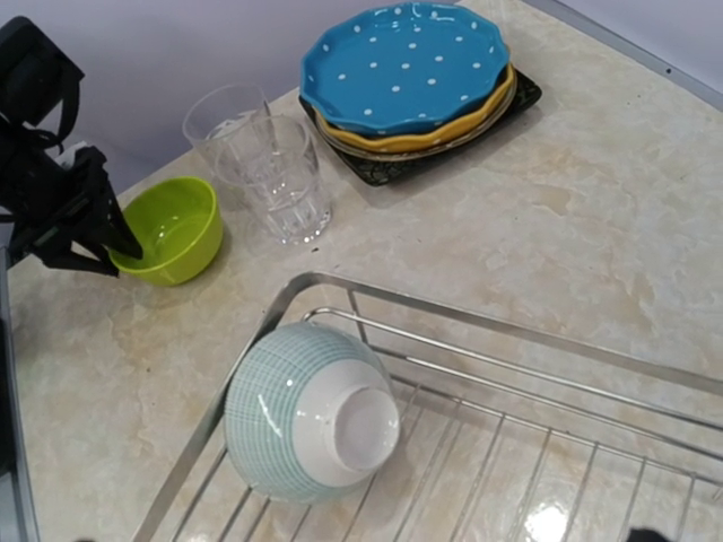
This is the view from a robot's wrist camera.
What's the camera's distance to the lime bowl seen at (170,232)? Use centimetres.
56.0 cm
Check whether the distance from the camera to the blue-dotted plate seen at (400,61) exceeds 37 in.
no
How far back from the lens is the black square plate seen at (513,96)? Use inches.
19.8 in
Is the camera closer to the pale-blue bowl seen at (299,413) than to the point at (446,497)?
yes
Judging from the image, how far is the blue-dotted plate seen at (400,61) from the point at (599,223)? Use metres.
0.247 m
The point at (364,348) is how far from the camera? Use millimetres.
338 mm
